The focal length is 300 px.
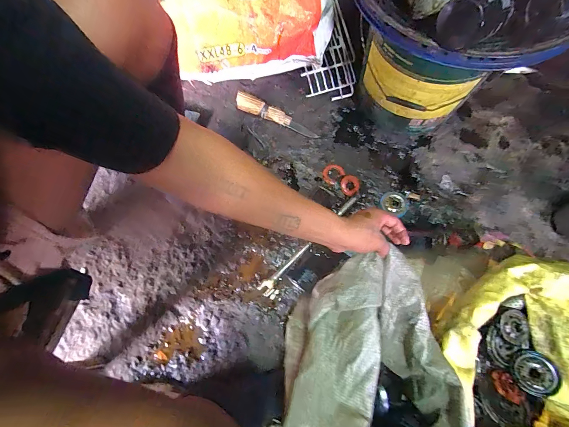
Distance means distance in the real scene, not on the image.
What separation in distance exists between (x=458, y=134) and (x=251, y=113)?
0.550 metres

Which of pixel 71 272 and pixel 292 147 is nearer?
pixel 71 272

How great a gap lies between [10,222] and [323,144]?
0.634m

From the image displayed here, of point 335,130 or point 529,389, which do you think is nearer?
point 529,389

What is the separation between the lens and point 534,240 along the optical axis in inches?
27.55

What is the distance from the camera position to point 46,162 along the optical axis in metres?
0.334

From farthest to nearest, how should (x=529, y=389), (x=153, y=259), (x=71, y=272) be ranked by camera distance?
(x=153, y=259), (x=529, y=389), (x=71, y=272)

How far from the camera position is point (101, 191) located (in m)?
0.740

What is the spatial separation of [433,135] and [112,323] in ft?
2.972

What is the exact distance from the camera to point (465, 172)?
75.1 centimetres

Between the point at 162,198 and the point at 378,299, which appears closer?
the point at 378,299

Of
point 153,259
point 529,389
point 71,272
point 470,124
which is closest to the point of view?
point 71,272

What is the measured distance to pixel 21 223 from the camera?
339 millimetres

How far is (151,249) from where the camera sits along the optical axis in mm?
716

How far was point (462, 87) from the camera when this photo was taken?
575mm

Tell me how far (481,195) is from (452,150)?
0.134 meters

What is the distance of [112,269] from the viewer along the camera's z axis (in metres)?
0.702

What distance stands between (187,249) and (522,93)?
100.7 centimetres

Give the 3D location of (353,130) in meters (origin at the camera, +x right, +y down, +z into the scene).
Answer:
(0.185, -0.222, 0.791)

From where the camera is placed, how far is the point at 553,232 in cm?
69.1

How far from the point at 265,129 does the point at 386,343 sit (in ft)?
1.882

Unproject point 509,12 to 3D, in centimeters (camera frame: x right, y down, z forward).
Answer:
(31.6, -28.2, 41.5)

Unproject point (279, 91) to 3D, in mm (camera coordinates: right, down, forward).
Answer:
(-15, -341, 825)
